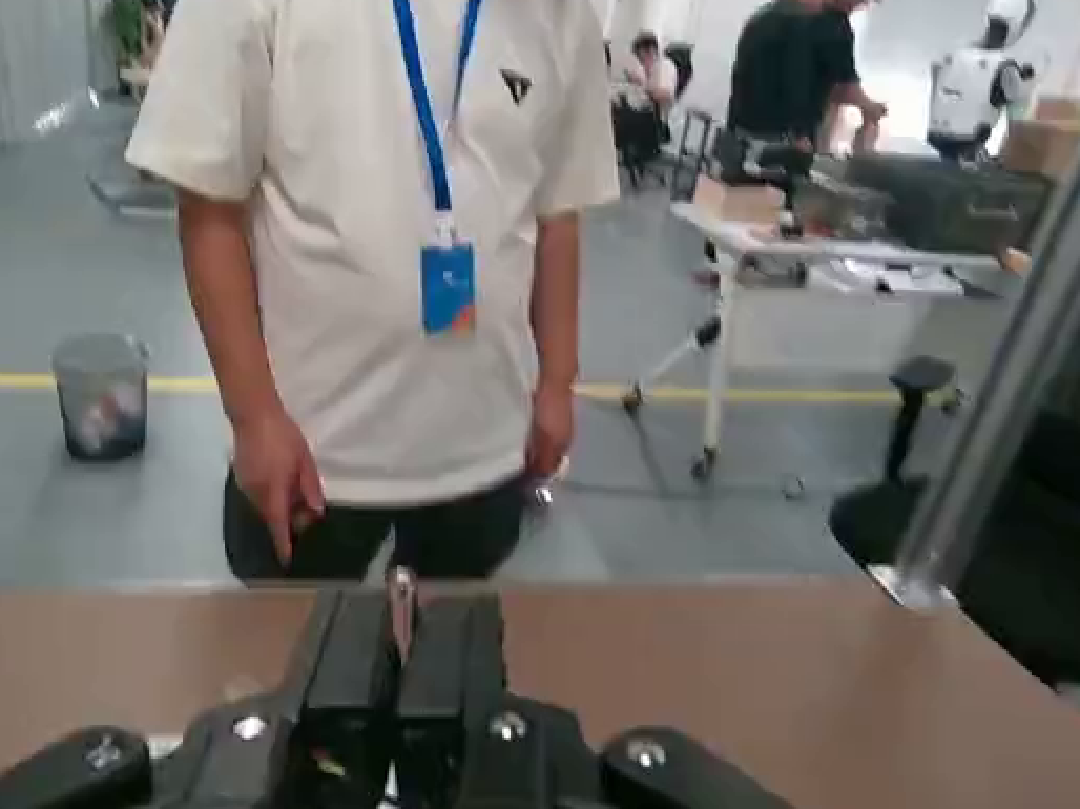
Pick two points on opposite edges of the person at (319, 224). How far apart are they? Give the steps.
Real size: about 45.2 cm
Endpoints: (179, 224), (578, 224)
Size in the image = 578 - 179 = 399 px
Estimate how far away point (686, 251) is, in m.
5.104
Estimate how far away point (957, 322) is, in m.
2.590
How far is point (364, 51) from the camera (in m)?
0.728
